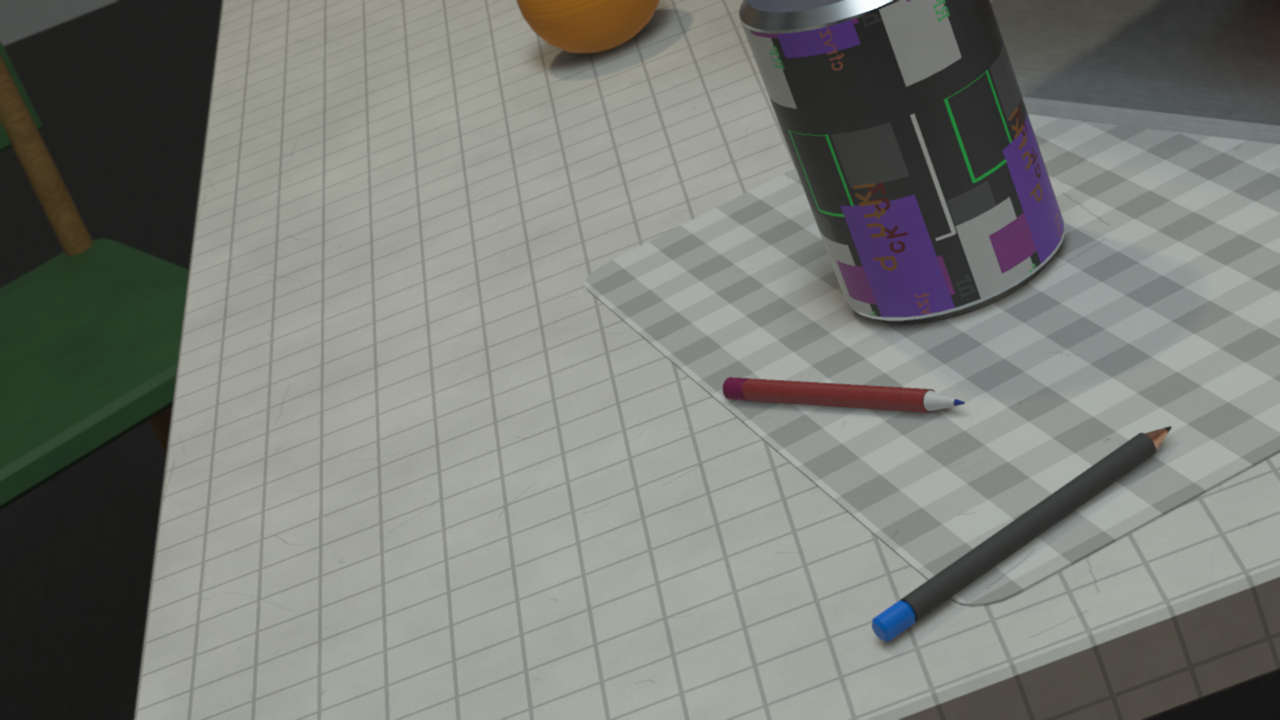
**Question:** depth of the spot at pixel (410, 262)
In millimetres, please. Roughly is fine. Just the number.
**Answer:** 1116

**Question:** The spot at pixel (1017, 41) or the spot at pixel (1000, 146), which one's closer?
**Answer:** spot at pixel (1000, 146)

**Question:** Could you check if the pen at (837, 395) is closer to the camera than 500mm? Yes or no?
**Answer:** no

